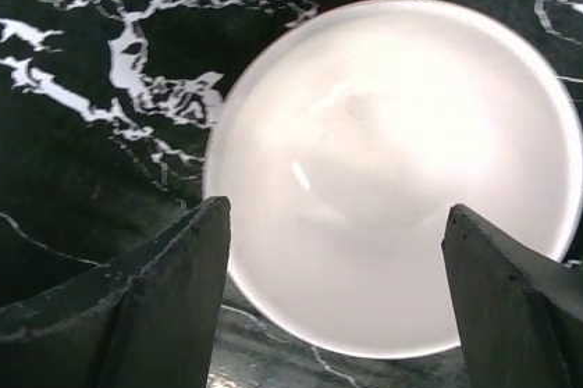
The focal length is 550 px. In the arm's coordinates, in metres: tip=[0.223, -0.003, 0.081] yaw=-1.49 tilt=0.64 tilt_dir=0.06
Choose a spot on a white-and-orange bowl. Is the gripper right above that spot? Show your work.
White-and-orange bowl: pixel (397, 168)
Where the gripper would land: (332, 164)
Error right in the image ≈ 0.024 m
Error up in the image ≈ -0.002 m
Image right, in the arm's axes = (cos(yaw), sin(yaw)) = (cos(-1.49), sin(-1.49)) = (0.081, -0.997)
Image up, in the arm's axes = (-sin(yaw), cos(yaw)) = (0.997, 0.081)
Move = error right · image right + error up · image up = 0.024 · (0.081, -0.997) + (-0.002) · (0.997, 0.081) = (0.000, -0.024) m
Goal = tip + move = (0.223, -0.003) + (0.000, -0.024) = (0.223, -0.027) m
Length of the move = √(0.000² + (-0.024)²) = 0.024 m
Lined up (within 0.02 m)? 0.024 ≥ 0.02, so no
